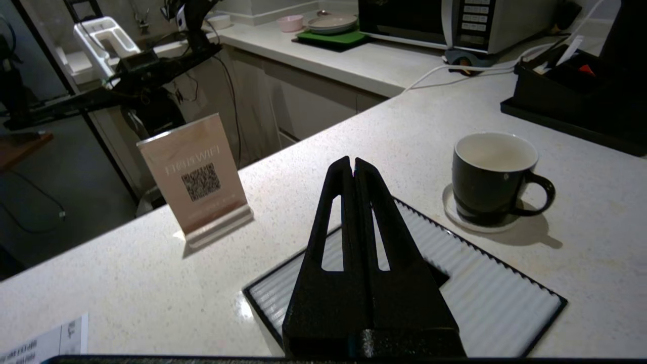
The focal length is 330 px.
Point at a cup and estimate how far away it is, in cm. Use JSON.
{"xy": [495, 155], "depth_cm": 42.2}
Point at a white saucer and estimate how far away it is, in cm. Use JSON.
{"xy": [506, 225], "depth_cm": 42.0}
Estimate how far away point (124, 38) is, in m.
1.210
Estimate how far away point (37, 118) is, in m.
1.059
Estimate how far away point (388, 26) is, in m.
1.024
